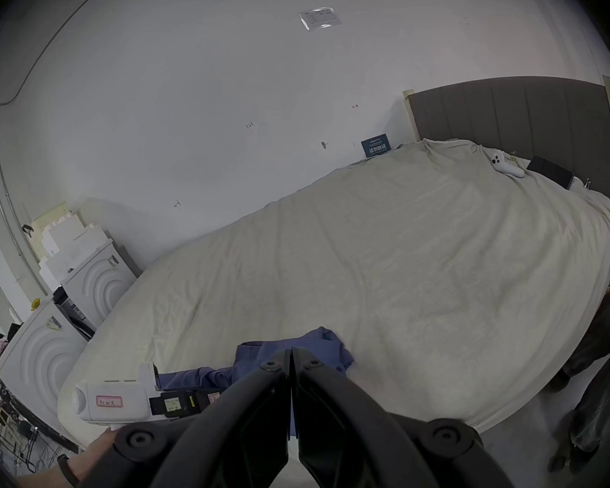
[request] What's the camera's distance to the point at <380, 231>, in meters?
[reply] Roughly 0.501 meters from the viewpoint.
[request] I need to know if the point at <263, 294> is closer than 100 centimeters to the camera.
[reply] yes
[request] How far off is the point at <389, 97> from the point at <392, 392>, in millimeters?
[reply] Around 1464 millimeters.
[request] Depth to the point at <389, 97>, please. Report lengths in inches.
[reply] About 42.7 inches.
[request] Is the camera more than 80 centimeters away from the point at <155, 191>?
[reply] yes
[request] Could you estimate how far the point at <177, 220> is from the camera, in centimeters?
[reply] Roughly 127.0 centimeters.
